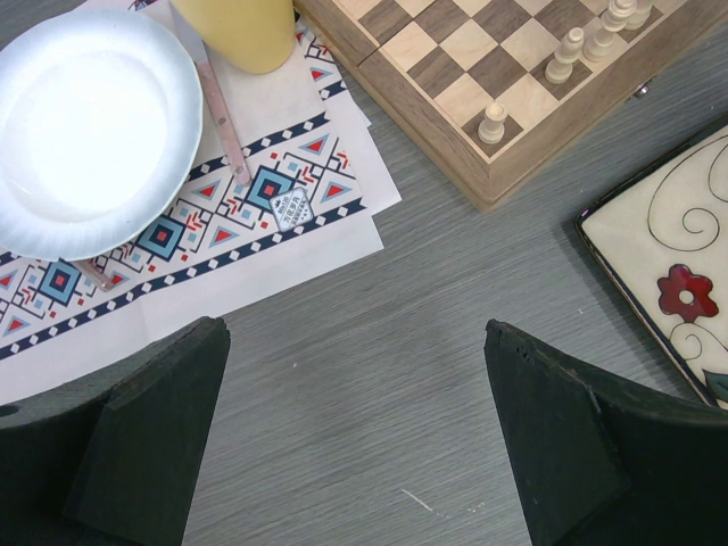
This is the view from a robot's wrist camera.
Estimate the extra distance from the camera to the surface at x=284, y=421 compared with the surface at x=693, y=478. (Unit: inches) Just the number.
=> 10.3
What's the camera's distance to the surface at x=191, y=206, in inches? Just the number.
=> 14.1
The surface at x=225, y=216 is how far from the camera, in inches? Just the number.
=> 13.8
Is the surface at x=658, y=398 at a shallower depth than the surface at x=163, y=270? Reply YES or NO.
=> YES
